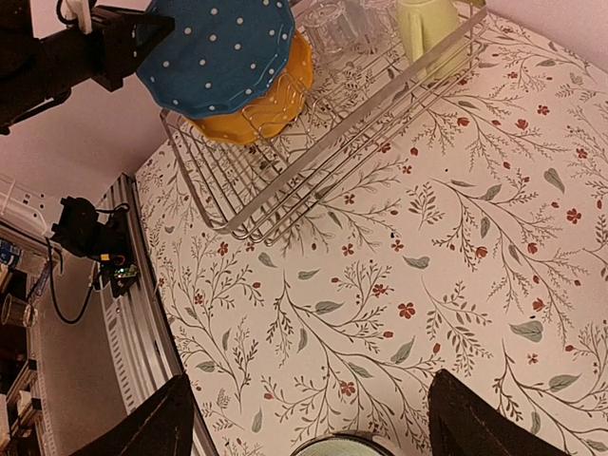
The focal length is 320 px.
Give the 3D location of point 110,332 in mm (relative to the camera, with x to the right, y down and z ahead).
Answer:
(-341, 185, 477)

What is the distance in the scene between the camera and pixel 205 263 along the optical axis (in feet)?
1.430

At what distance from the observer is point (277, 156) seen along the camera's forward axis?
1.504 ft

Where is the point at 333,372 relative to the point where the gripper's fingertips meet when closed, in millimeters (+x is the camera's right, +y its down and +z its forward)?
(27, 94, 207)

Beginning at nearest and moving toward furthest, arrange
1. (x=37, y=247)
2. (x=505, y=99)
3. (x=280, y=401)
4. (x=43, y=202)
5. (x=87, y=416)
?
(x=280, y=401) < (x=505, y=99) < (x=43, y=202) < (x=87, y=416) < (x=37, y=247)

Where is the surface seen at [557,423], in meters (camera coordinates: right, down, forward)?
(0.220, 0.172, 0.186)

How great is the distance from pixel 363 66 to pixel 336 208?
0.822 ft

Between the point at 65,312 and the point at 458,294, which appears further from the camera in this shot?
the point at 65,312

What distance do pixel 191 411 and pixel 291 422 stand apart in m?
0.250

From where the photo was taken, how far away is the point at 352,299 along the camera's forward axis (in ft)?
1.065

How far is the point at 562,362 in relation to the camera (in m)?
0.206

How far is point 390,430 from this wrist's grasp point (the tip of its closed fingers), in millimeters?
224

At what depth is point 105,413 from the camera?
1.353 feet

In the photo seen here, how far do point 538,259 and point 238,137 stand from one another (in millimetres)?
401

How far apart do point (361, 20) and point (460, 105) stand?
17.9cm

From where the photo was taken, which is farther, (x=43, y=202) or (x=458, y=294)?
(x=43, y=202)

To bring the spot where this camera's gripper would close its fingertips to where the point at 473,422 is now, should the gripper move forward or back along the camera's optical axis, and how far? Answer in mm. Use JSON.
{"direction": "back", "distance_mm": 32}

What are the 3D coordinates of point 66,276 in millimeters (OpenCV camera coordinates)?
(-587, 124, 639)

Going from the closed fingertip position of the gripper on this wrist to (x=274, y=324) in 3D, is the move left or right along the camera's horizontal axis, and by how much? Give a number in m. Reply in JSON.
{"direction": "left", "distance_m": 0.037}

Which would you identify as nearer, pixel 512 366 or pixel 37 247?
pixel 512 366

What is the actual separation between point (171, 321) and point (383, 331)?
29.8cm

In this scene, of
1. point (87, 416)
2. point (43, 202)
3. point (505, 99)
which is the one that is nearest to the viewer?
point (505, 99)

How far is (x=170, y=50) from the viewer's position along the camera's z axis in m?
0.304

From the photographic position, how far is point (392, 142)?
38.0 cm

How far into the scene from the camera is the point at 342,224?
367mm

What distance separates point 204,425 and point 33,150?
25.54 inches

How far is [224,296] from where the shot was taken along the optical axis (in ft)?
1.307
